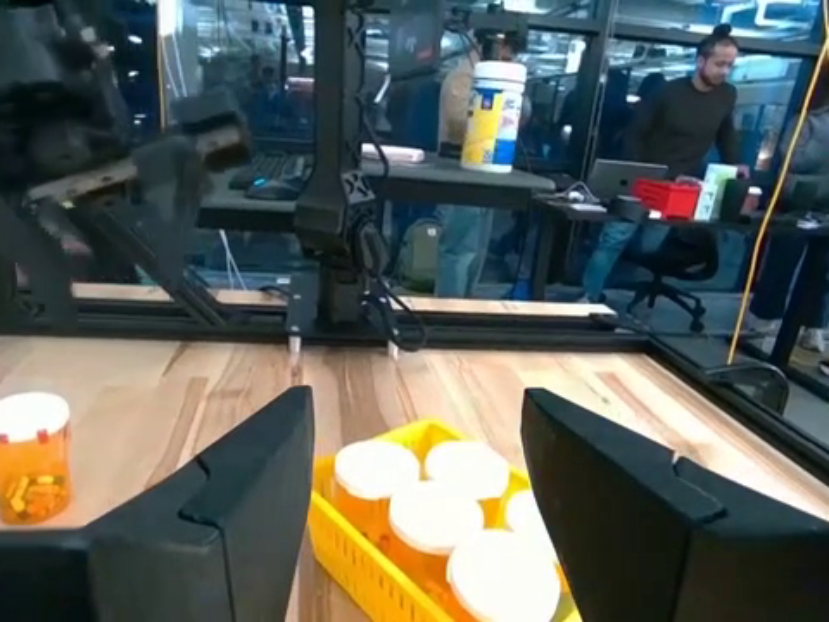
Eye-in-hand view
**Which is nearer the gripper: the orange pill bottle at column 23, row 431, or the yellow basket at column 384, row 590? Reply in plain English.**
Weighing the orange pill bottle at column 23, row 431 against the yellow basket, the one closer to the hand is the yellow basket.

**The white cap at column 437, row 517 is the target. How far do I shift sideways and vertically to align in millimeters? Reply in plain English.**
You point straight at the white cap at column 437, row 517 after moving 20mm right and 130mm down.

**Still short of the white cap at column 437, row 517 after the jaws advance 300mm straight ahead? Return a boolean.**
false

